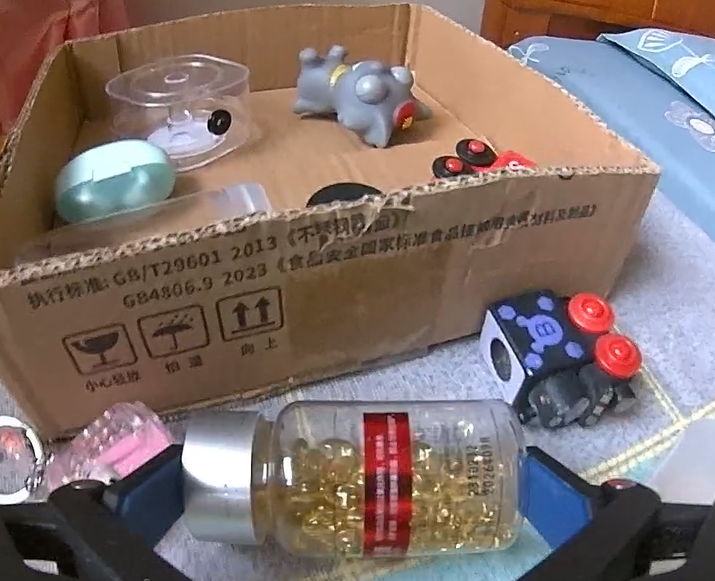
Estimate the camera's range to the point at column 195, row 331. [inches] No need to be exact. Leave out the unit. 6
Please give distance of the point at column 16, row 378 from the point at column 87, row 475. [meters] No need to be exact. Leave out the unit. 0.04
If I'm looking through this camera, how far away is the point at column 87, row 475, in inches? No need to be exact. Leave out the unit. 6
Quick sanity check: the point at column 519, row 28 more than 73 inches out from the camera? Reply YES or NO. NO
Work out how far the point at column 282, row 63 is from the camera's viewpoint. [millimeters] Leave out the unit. 348
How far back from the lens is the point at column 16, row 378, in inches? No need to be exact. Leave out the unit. 6
